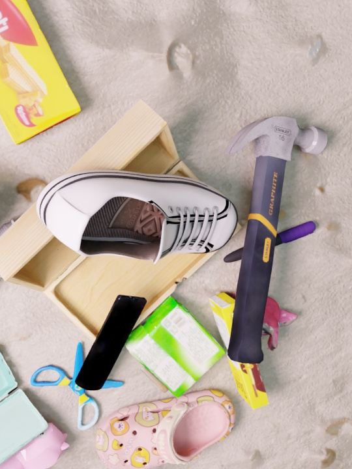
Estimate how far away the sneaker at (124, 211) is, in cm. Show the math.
Opposite edges: (36, 206), (237, 224)
Physical size parallel to the image plane ~ 21.6 cm
Size in the image = sqrt((237 - 36)**2 + (224 - 206)**2) = 202 px
Focal length ~ 600 px
Distance = focal length * physical size / size in the image = 600 * 21.6 / 202 = 64.2 cm
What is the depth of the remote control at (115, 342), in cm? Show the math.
Opposite edges: (133, 296), (85, 389)
Physical size parallel to the image plane ~ 13.4 cm
Size in the image = sqrt((133 - 85)**2 + (389 - 296)**2) = 105 px
Distance = focal length * physical size / size in the image = 600 * 13.4 / 105 = 76.6 cm
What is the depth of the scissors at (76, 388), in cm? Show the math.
Opposite edges: (38, 368), (96, 422)
Physical size parallel to the image plane ~ 10.7 cm
Size in the image = sqrt((96 - 38)**2 + (422 - 368)**2) = 79 px
Distance = focal length * physical size / size in the image = 600 * 10.7 / 79 = 81.3 cm
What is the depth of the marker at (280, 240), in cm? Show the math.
Opposite edges: (223, 261), (316, 224)
Physical size parallel to the image plane ~ 13.5 cm
Size in the image = sqrt((316 - 223)**2 + (261 - 224)**2) = 100 px
Distance = focal length * physical size / size in the image = 600 * 13.5 / 100 = 81.0 cm
